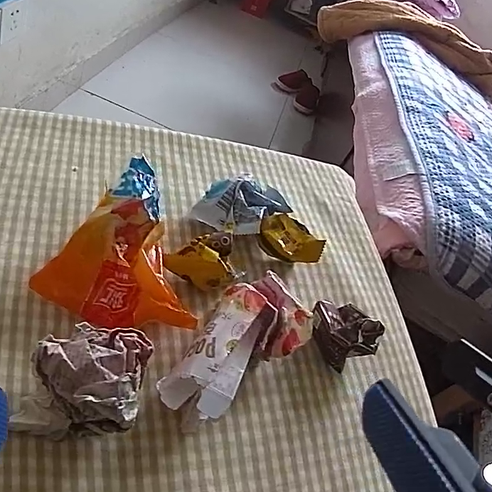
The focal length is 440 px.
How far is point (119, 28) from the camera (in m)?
1.29
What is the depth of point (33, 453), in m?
0.24
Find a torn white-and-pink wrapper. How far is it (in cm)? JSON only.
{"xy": [233, 350], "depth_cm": 27.8}
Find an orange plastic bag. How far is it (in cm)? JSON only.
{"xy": [112, 279], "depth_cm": 30.0}
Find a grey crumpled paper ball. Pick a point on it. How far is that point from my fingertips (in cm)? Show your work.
Where the fingertips would meet: at (186, 375), depth ~ 13.1 cm
Grey crumpled paper ball: at (91, 378), depth ~ 22.5 cm
Forward = object depth - fingertip depth = 22.5 - 13.1 = 9.4 cm
Right of the fingertips ~ -5.1 cm
Down from the fingertips ~ 2.8 cm
Total distance = sqrt(forward**2 + right**2 + down**2) = sqrt(9.4**2 + (-5.1)**2 + 2.8**2) = 11.1 cm
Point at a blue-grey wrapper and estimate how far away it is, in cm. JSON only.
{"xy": [240, 204], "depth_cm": 37.4}
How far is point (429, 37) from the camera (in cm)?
115.6
